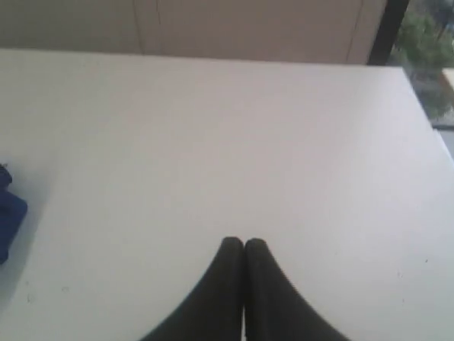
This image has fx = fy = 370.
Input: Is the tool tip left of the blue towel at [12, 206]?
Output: No
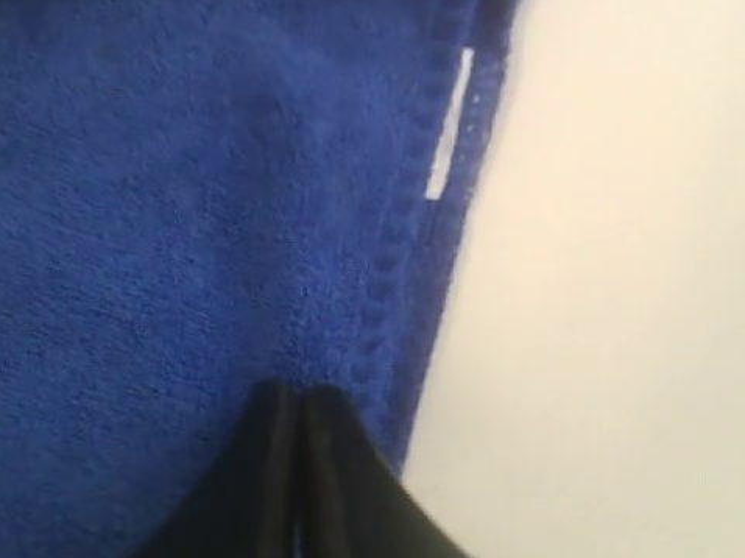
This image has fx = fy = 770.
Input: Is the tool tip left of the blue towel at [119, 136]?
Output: No
